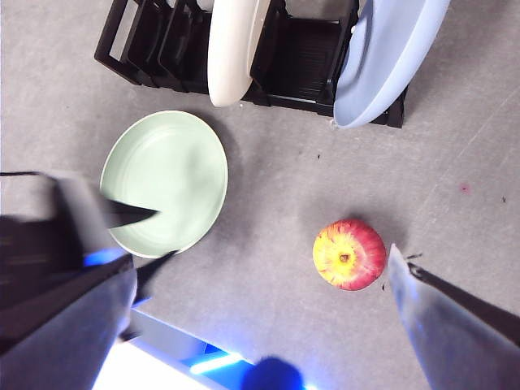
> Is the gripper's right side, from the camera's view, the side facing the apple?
Yes.
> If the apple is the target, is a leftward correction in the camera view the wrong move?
Yes.
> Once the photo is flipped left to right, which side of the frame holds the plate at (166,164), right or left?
Right.
